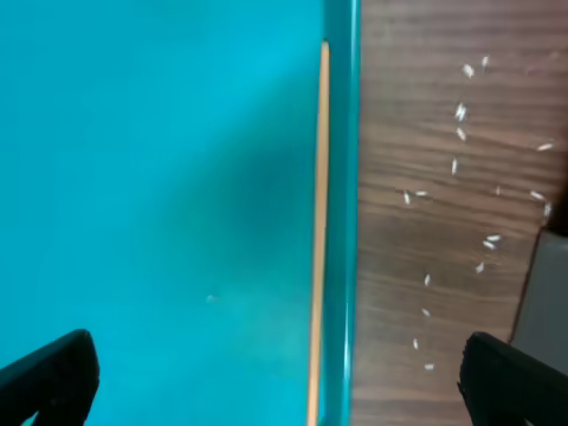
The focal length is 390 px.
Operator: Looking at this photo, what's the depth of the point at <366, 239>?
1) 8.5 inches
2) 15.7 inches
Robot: 1)
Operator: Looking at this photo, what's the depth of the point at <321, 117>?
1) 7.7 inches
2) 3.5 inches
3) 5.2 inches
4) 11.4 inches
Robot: 1)
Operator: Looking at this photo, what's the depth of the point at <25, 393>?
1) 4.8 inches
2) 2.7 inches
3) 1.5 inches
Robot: 2)
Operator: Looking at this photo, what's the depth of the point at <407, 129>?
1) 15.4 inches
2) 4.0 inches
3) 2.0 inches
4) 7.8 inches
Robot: 4)
